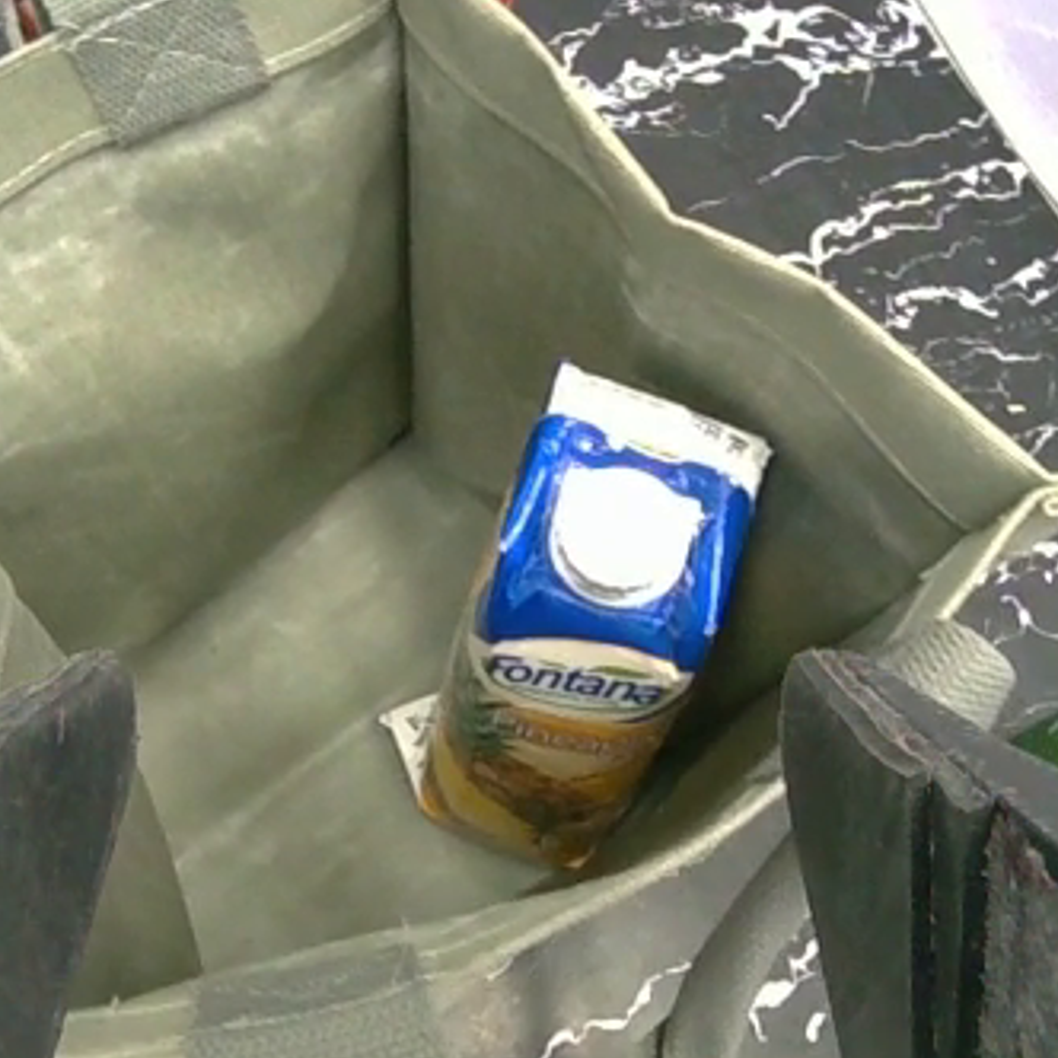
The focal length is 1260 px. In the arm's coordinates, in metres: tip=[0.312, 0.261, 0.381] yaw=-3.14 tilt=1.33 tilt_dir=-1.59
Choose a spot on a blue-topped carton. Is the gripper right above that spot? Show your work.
Blue-topped carton: pixel (587, 632)
Spot straight below the gripper: (382, 986)
Gap right in the picture ≈ 0.042 m
Gap up in the picture ≈ 0.061 m
Picture right, in the arm's axes = (cos(yaw), sin(yaw)) = (cos(-3.14), sin(-3.14)) = (-1.000, -0.002)
Picture up, in the arm's axes = (-sin(yaw), cos(yaw)) = (0.002, -1.000)
Move = gap right × picture right + gap up × picture up = 0.042 × (-1.000, -0.002) + 0.061 × (0.002, -1.000) = (-0.042, -0.061) m
Goal = tip + move = (0.312, 0.261) + (-0.042, -0.061) = (0.270, 0.200) m
Length of the move = √((-0.042)² + (-0.061)²) = 0.074 m
Lined up (within 0.02 m)? 0.074 ≥ 0.02, so no
